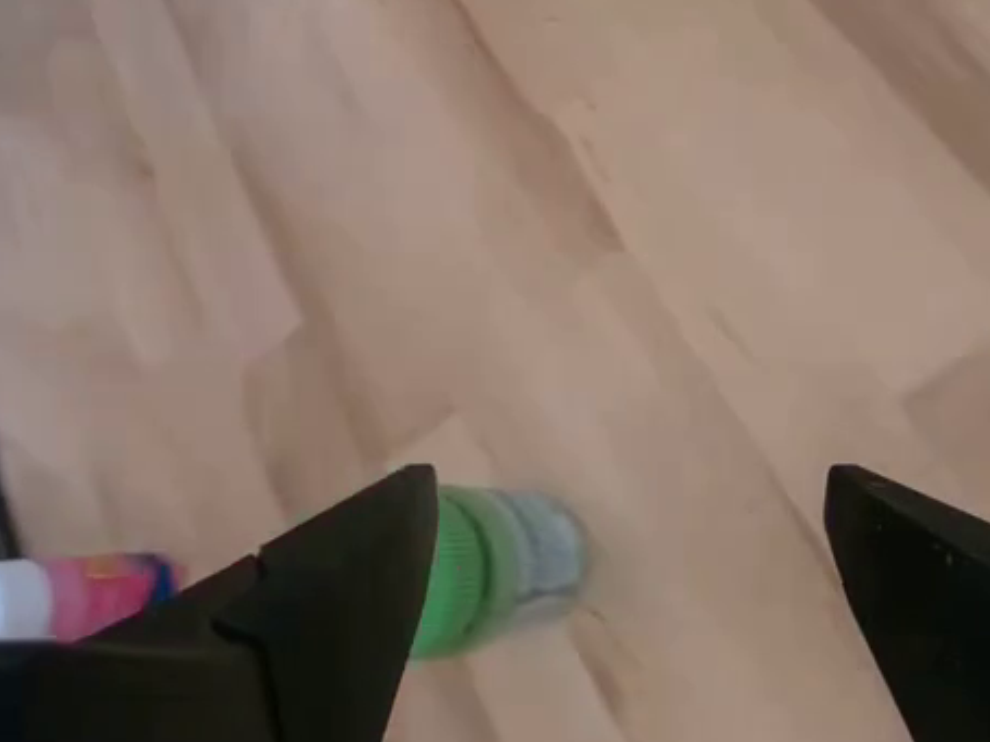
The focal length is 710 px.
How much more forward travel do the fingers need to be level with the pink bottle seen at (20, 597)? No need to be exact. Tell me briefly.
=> Approx. 11cm.
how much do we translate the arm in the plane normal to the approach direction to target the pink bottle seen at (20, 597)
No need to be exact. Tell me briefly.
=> Approximately 21cm left and 11cm down.
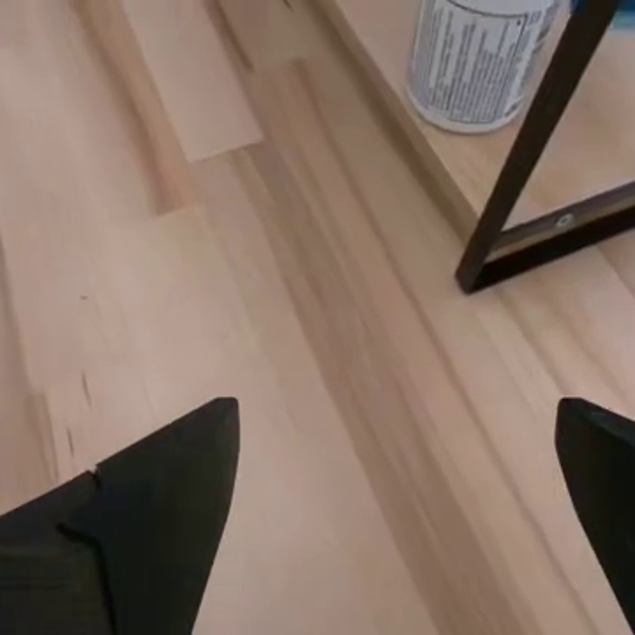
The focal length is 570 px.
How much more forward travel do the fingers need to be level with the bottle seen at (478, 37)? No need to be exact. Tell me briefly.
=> Approx. 13cm.
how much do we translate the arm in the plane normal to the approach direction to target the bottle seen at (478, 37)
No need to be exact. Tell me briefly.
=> Approximately 3cm right and 8cm up.
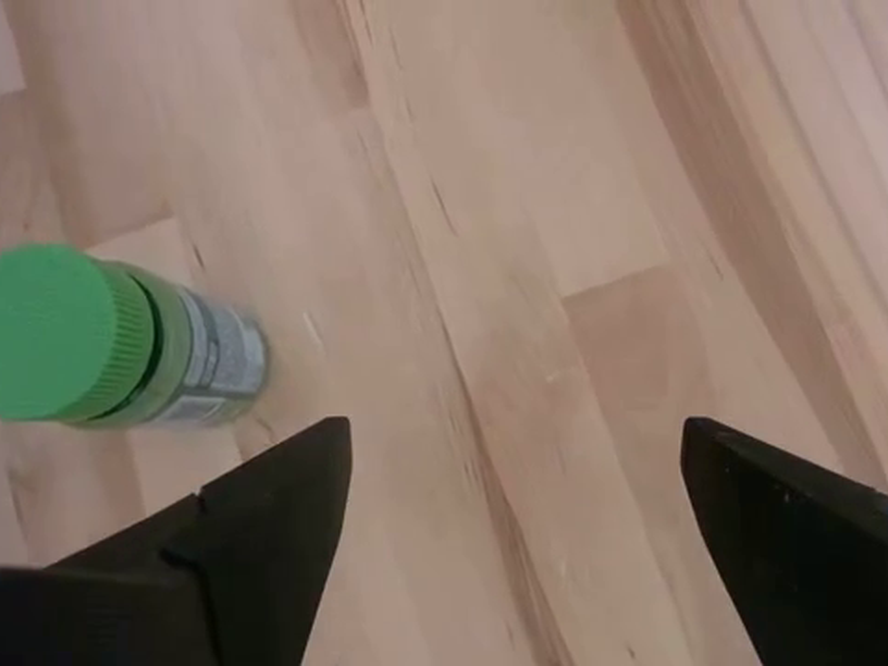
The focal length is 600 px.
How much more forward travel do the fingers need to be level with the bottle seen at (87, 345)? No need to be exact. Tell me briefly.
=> Approx. 3cm.
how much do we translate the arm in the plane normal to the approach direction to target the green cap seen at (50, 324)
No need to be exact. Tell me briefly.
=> Approximately 11cm left and 1cm up.
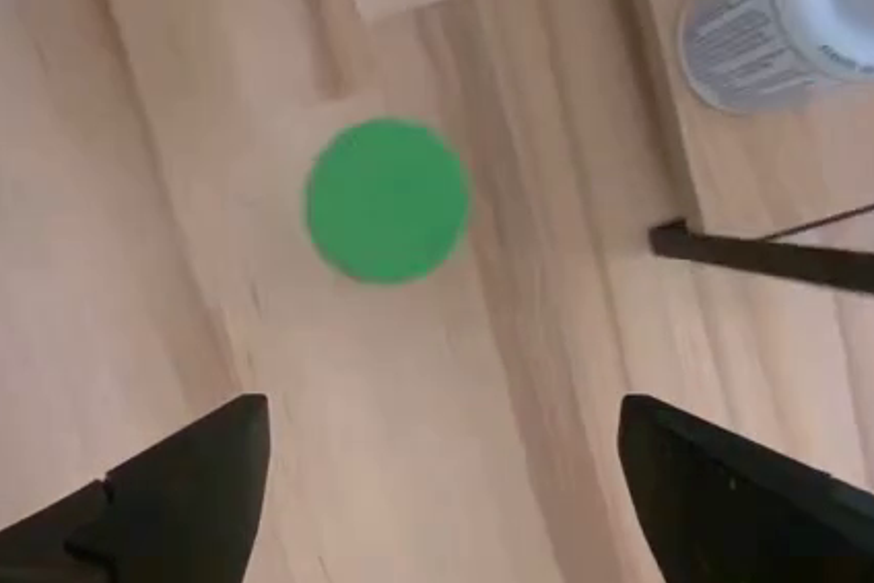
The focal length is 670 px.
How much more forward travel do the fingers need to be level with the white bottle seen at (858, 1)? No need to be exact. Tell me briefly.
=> Approx. 7cm.
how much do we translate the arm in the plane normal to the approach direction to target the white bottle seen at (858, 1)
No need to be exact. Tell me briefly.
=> Approximately 10cm right and 7cm up.
